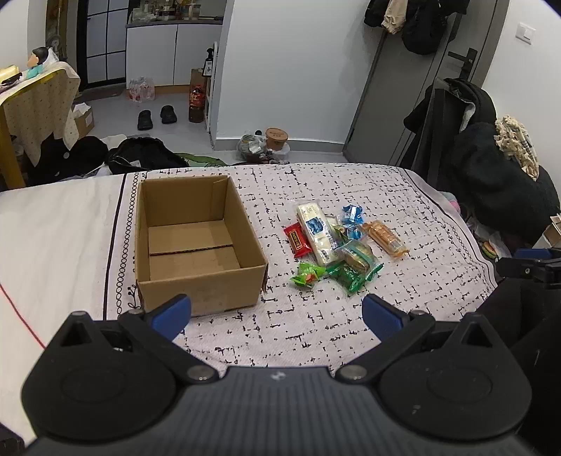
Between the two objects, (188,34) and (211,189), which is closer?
(211,189)

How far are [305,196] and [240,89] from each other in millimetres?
1063

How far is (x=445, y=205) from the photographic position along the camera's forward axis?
24.83 inches

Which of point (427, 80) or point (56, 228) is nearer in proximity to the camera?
point (56, 228)

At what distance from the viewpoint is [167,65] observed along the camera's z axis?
1950mm

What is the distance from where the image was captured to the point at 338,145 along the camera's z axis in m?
1.789

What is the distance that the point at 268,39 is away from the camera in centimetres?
111.6

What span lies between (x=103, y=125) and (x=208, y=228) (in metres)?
1.869

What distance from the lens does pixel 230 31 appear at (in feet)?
3.371

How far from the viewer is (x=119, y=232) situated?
0.421 meters

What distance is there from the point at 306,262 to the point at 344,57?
4.731ft

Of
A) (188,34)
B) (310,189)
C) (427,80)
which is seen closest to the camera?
(310,189)

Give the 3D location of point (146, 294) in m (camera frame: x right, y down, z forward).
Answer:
(-0.147, 0.068, 0.263)

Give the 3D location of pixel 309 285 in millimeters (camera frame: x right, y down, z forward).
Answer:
(51, 81, 404)

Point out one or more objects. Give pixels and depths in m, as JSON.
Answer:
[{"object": "empty open cardboard box", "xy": [196, 242], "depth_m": 0.432}, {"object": "floor", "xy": [190, 138], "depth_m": 1.582}, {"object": "chair", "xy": [484, 168], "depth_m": 0.550}, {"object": "green pouch", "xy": [305, 274], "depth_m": 0.400}, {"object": "red bar", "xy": [297, 240], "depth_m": 0.466}, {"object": "orange pack", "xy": [386, 239], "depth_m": 0.496}]

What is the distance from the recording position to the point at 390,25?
3.038 ft

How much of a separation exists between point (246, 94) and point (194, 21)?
1332 mm

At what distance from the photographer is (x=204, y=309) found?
12.69 inches
